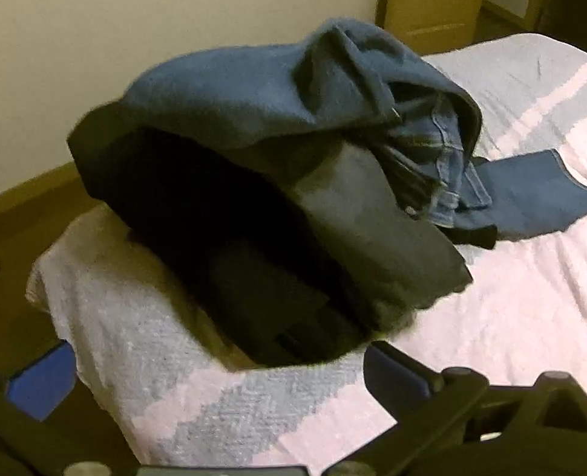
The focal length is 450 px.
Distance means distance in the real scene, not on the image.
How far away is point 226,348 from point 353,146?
0.610 feet

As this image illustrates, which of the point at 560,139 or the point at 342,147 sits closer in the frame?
the point at 342,147

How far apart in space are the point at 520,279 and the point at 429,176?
235mm

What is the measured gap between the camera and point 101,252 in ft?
1.328

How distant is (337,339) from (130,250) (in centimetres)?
20.4

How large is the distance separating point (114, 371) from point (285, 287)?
0.160 metres

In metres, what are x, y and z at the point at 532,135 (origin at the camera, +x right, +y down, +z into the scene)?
(0.391, -0.166, 0.643)

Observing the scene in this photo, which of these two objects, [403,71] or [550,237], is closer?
[403,71]

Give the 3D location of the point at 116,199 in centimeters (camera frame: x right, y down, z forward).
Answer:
(-14.2, -3.2, 34.5)

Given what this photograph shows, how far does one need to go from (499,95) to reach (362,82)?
569 mm

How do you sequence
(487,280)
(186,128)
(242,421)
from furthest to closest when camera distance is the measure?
(487,280) > (242,421) > (186,128)

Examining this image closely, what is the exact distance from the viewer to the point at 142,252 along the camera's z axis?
40.0 cm

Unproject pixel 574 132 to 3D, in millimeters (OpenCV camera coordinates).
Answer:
(512, -190, 681)

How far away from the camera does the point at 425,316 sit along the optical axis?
437 mm

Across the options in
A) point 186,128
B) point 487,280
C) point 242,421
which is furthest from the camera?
point 487,280

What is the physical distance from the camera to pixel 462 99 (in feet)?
1.211

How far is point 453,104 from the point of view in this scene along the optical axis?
0.370 metres

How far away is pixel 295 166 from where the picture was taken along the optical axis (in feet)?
0.986

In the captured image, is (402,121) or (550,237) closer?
(402,121)

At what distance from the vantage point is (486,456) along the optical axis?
64 millimetres

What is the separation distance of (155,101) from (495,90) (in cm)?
64.6

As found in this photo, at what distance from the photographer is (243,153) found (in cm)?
27.9

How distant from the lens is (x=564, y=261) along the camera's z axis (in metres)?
0.526
